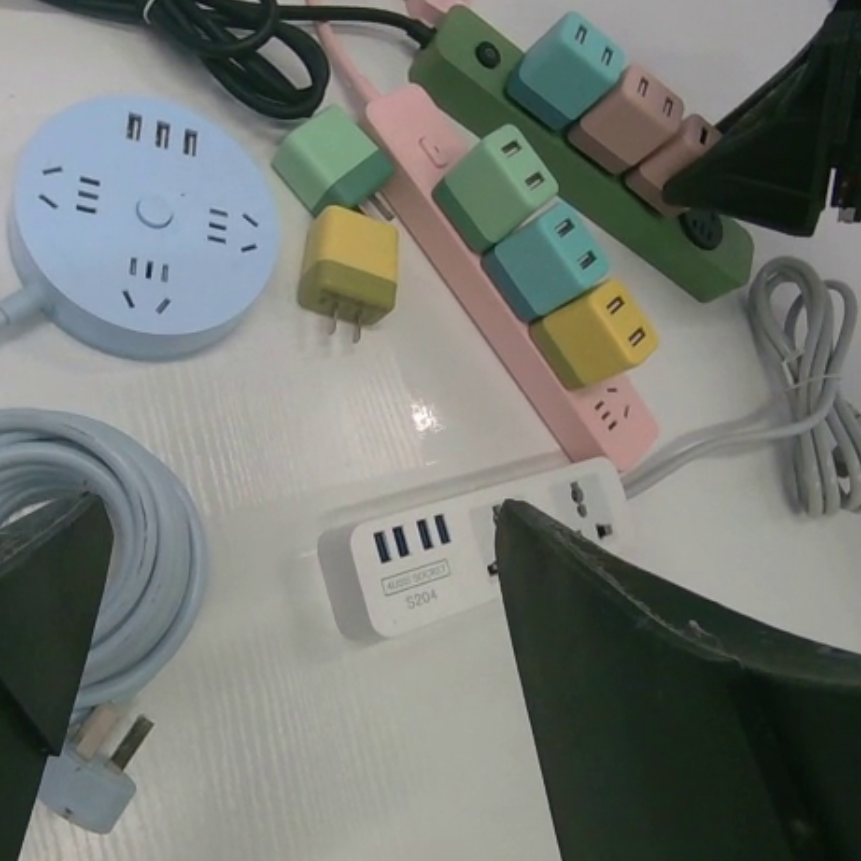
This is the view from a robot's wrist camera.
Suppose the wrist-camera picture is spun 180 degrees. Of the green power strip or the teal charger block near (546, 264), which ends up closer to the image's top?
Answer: the teal charger block
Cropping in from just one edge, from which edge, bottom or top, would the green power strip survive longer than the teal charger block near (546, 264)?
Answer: bottom
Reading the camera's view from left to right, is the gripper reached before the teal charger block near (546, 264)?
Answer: yes
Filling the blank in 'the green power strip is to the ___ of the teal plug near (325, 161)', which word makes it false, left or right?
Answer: left
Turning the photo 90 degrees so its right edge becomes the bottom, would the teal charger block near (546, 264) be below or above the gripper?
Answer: below
